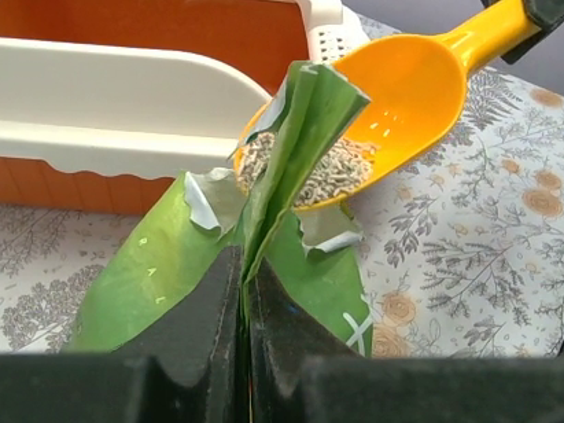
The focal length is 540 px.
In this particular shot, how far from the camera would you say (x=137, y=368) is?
3.3 cm

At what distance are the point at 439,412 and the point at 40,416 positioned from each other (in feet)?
0.076

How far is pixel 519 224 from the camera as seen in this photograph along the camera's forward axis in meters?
0.528

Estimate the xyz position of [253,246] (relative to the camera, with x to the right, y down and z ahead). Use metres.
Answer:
(-0.007, 0.008, 0.129)

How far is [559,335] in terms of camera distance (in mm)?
441

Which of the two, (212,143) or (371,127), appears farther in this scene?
(212,143)

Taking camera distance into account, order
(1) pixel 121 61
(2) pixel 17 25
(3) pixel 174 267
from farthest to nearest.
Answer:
1. (2) pixel 17 25
2. (1) pixel 121 61
3. (3) pixel 174 267

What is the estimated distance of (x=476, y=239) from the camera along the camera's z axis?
505mm

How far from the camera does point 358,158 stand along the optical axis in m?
0.245

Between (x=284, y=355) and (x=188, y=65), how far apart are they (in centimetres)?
30.7

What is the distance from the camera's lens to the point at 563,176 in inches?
23.28

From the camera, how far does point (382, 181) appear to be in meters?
0.548

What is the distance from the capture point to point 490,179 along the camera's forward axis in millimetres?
572

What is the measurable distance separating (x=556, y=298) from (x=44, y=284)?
42.2 cm

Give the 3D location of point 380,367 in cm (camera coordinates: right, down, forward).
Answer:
(0.6, 1.0, 3.4)

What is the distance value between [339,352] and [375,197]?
1.511ft

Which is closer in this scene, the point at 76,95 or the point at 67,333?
the point at 76,95

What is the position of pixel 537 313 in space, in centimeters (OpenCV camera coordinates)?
(20.9, 8.3, 45.3)

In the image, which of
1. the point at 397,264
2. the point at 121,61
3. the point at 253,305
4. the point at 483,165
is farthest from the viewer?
the point at 483,165

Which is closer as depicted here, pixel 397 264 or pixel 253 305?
pixel 253 305

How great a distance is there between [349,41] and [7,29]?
1.101 feet

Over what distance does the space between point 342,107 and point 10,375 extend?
94mm

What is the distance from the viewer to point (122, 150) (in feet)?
1.203
